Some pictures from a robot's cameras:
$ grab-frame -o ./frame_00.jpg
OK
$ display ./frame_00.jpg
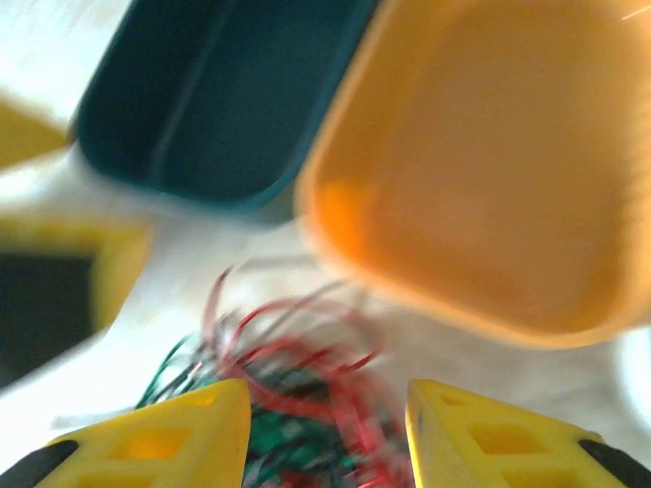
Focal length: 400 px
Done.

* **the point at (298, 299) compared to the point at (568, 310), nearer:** point at (568, 310)
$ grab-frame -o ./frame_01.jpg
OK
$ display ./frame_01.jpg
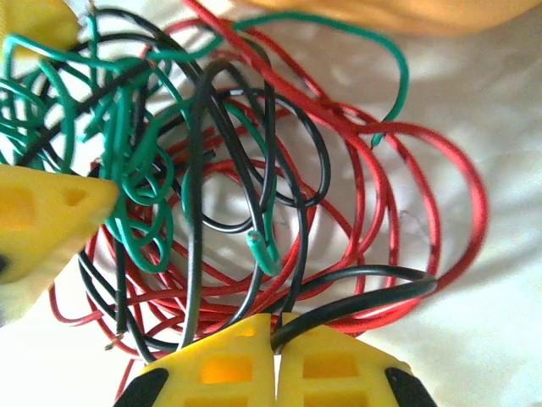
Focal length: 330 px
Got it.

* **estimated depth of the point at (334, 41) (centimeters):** 13.1
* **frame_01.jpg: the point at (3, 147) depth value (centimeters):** 16.9
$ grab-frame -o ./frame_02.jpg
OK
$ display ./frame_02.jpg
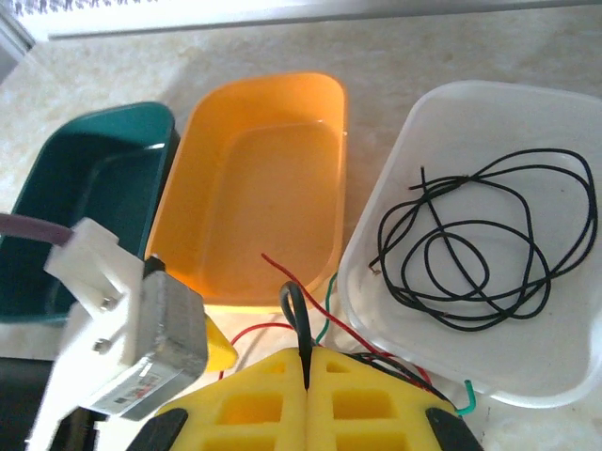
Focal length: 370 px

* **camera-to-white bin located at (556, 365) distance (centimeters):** 25.5
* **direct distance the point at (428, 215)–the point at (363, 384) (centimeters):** 28.5
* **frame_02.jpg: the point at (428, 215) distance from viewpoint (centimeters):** 33.4
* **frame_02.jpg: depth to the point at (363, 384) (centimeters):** 7.2
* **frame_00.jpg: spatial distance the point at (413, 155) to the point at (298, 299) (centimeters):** 11.9
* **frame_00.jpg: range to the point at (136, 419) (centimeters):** 7.0
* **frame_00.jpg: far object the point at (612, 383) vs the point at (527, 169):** point at (527, 169)
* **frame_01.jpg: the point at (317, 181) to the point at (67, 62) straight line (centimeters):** 10.1
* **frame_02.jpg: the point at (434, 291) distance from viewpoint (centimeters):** 30.0
